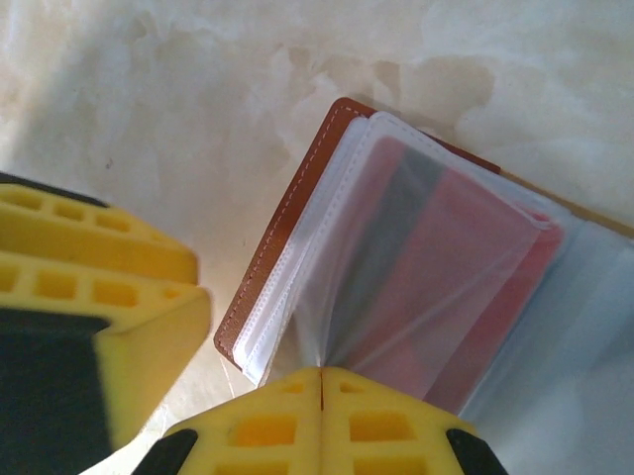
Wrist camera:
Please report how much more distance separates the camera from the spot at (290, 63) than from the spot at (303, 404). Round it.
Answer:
8 cm
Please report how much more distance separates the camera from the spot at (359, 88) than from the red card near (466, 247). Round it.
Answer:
2 cm
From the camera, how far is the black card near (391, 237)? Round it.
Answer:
12 cm
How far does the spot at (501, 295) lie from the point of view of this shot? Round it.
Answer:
11 cm
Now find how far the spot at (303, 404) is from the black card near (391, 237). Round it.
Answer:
6 cm
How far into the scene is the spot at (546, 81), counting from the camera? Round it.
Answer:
11 cm
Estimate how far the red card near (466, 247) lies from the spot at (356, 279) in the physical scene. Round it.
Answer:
3 cm
